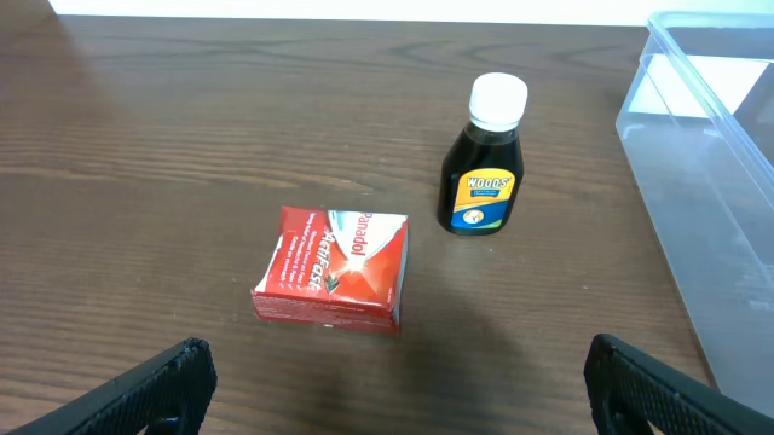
[request] Find the left/right offset of the box located at column 694, row 125 relative to the tips of the gripper. Give it in mm. Return JSON. Positive means right.
[reply] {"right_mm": 194}
[request] in the cam frame, jaws up or down toward the box located at column 694, row 125
Return JSON.
[reply] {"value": "up"}
[request] Does reaching the red carton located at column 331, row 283 mean moving the hand left or right? Return JSON.
[reply] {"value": "left"}
[request] Is the bottle beyond where the jaws end up after a 80 millimetres advance along their pointing direction? Return JSON.
[reply] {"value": true}
